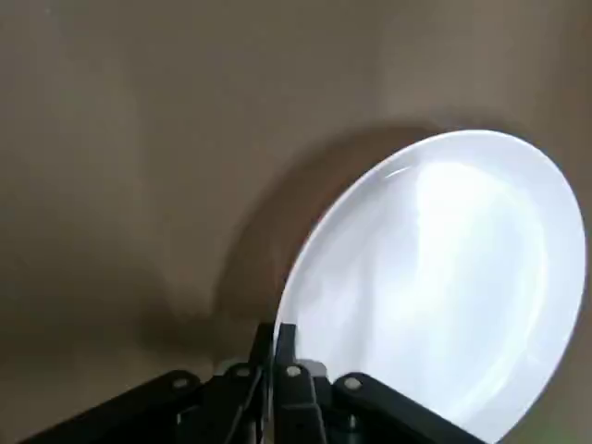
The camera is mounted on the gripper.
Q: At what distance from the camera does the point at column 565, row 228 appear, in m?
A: The point at column 565, row 228 sits about 0.181 m away.
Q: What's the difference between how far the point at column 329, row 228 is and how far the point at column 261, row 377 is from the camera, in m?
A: Approximately 0.031 m.
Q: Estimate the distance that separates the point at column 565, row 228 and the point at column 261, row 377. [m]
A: About 0.170 m.
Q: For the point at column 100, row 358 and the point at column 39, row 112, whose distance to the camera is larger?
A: The point at column 100, row 358.
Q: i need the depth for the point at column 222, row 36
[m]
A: It's roughly 0.126 m from the lens.
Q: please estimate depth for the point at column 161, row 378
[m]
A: About 0.103 m.
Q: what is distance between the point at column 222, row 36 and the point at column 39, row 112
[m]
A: ~0.064 m
